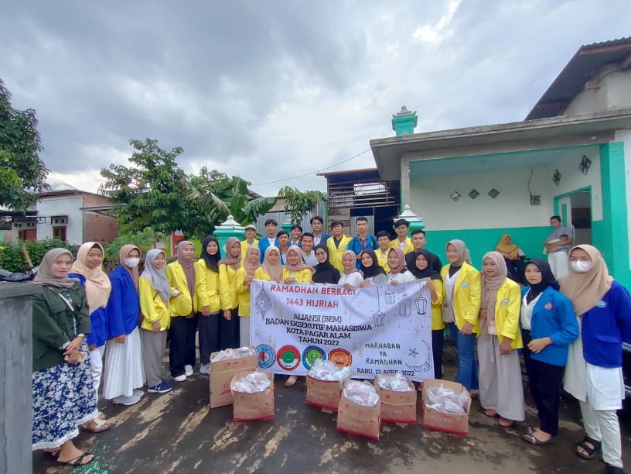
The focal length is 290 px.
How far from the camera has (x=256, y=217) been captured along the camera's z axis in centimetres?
855

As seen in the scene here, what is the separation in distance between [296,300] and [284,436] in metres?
1.30

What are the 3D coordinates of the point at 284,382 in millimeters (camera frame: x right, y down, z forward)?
(-344, 1644, 3281)

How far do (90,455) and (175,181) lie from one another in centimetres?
806

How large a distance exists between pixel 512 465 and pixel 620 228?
15.9ft

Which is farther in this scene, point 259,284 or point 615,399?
point 259,284

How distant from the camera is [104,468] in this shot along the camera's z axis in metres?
2.11

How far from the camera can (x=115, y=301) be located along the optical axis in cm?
277

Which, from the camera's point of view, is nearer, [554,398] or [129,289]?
[554,398]

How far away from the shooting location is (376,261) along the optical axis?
349 cm

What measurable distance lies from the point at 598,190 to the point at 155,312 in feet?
23.9

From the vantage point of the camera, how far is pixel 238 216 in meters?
8.14

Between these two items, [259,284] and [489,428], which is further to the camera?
[259,284]

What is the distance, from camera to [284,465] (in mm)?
2100

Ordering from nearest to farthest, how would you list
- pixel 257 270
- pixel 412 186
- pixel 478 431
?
pixel 478 431
pixel 257 270
pixel 412 186

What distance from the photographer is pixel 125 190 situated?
8836 mm

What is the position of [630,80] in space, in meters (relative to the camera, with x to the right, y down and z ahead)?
(6.12, -3.04, 5.65)

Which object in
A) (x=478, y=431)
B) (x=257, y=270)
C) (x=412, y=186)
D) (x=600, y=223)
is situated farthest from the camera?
(x=412, y=186)

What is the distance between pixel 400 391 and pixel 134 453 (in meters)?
2.17

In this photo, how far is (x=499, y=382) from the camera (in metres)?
2.57

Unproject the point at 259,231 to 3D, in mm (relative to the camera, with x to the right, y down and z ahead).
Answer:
(-2392, -247, 12414)

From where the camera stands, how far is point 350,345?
3166 millimetres

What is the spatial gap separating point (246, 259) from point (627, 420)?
3.98 metres
